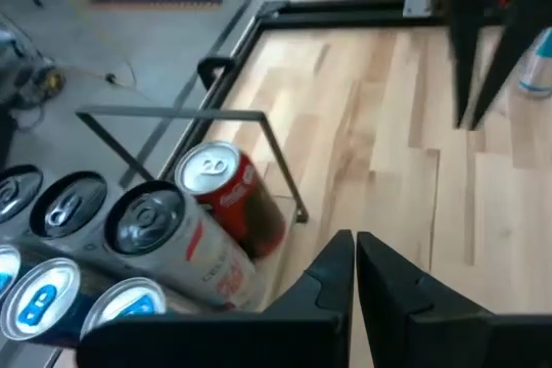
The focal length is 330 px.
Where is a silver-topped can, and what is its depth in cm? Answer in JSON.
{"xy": [74, 203], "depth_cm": 22.1}
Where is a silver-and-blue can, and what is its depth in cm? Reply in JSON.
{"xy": [51, 297], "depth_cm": 20.8}
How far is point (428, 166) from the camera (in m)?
0.43
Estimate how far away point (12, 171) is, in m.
0.25
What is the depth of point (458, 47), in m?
0.17
